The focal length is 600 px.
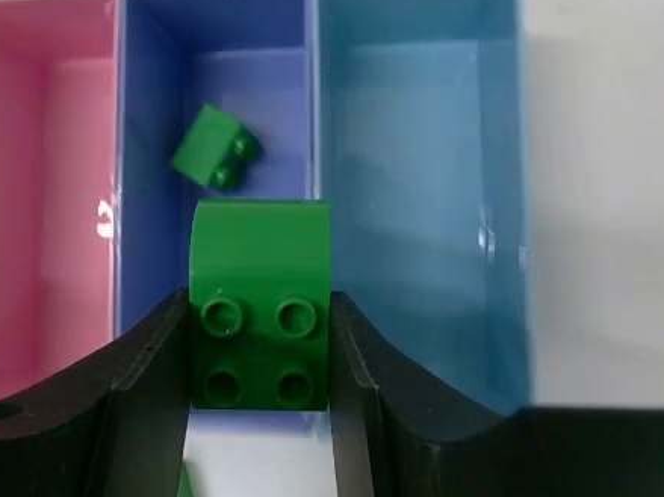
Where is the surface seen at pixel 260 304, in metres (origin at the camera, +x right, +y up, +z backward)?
(-0.016, -0.012, -0.133)

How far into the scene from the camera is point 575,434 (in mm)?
34

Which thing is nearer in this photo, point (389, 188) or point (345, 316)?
point (345, 316)

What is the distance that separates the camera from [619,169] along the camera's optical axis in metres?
0.274

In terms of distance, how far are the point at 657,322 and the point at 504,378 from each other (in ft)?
0.272

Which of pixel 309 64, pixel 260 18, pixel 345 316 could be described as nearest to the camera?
pixel 345 316

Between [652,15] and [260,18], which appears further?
[652,15]

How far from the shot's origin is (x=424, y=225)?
0.276 meters

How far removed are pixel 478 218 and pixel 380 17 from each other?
9.9cm

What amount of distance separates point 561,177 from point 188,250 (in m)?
0.177

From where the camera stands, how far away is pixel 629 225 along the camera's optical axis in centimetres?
27.3

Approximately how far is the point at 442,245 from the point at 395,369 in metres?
0.186

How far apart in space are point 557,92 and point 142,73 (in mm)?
185

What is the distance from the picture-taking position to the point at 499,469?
3.9cm

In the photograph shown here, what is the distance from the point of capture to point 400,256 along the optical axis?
0.277 metres

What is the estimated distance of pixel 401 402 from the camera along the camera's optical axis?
80mm

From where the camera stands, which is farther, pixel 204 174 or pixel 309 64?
pixel 204 174

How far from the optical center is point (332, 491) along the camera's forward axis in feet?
0.908

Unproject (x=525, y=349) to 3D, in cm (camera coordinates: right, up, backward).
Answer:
(6.6, -3.5, -21.0)

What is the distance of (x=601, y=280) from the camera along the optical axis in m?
0.273

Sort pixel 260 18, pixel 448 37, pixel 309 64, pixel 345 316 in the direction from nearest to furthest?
pixel 345 316 < pixel 309 64 < pixel 260 18 < pixel 448 37

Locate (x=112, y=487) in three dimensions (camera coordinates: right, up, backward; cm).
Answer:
(-2.8, -3.1, -7.4)
